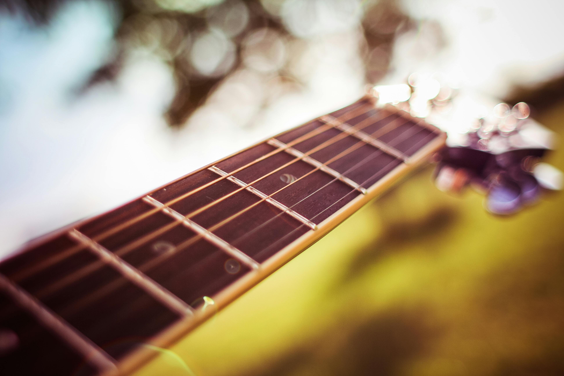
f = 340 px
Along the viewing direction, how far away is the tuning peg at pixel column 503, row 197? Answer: 17.7 centimetres
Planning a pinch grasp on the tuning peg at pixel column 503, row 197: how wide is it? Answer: 1.9 centimetres
